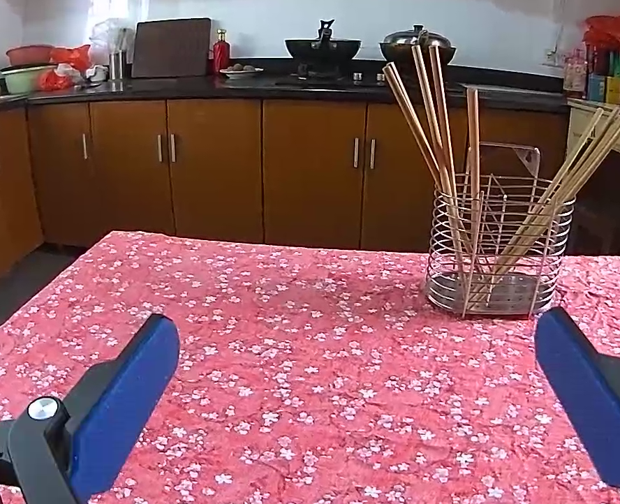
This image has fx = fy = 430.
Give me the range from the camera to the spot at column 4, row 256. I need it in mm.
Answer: Close to 1554 millimeters.
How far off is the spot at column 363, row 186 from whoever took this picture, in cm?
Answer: Looks like 157.5 centimeters.
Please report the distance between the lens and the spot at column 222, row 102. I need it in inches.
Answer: Roughly 58.5 inches.
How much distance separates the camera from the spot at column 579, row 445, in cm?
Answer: Roughly 25.5 centimeters.
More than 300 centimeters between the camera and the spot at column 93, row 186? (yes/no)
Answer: no
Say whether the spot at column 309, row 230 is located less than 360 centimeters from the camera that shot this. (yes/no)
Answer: yes
